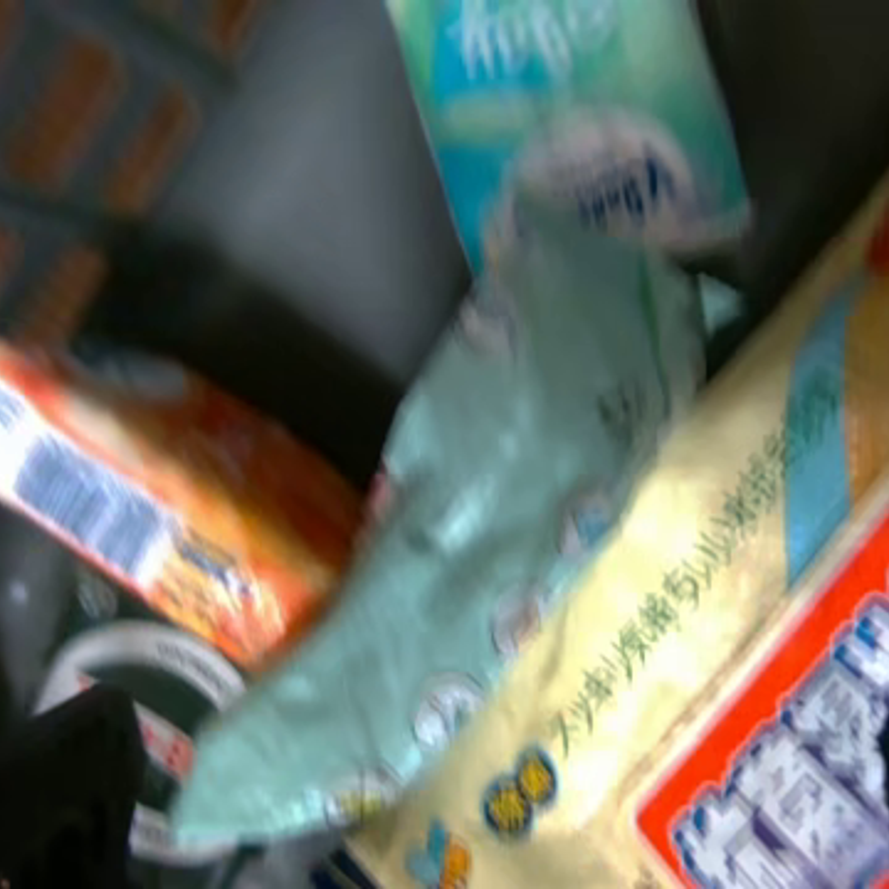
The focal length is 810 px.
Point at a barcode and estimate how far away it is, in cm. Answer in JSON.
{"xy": [72, 492], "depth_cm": 13.3}
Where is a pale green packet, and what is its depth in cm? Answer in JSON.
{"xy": [561, 85], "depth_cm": 14.3}
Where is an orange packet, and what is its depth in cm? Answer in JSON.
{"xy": [156, 472], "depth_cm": 13.2}
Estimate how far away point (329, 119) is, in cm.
17.4
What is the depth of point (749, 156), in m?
0.16
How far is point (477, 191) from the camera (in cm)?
14.9
